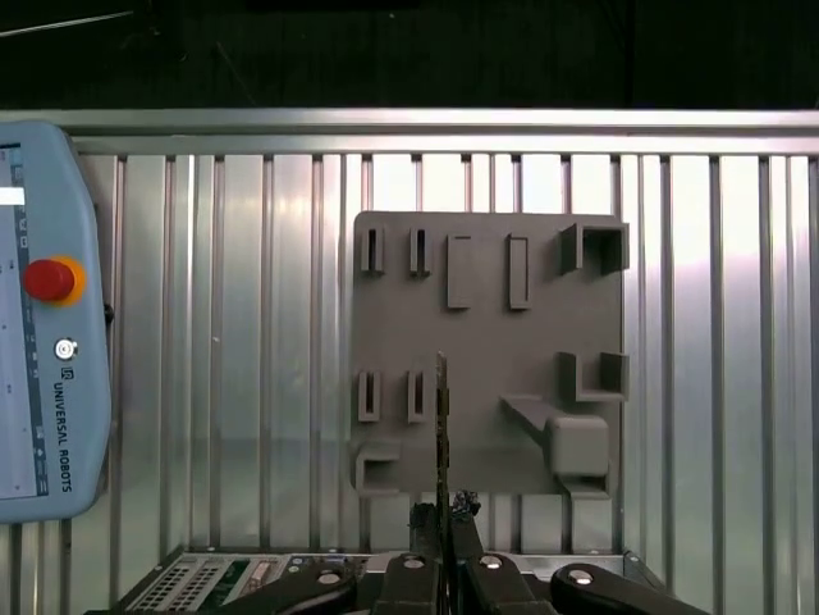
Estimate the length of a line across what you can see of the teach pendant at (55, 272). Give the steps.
Real size ~ 28.9 cm
Opposite edges: (55, 126), (55, 519)
Apparent size = 519 - 126 = 393 px
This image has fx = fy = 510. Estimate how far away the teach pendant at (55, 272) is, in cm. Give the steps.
Distance from the camera = focal length * real size / apparent size = 510 * 28.9 / 393 = 37.5 cm
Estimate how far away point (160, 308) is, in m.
0.400
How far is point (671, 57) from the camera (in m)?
1.203
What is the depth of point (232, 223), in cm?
40.2
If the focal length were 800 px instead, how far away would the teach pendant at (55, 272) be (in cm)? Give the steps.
Distance from the camera = focal length * real size / apparent size = 800 * 28.9 / 393 = 58.8 cm
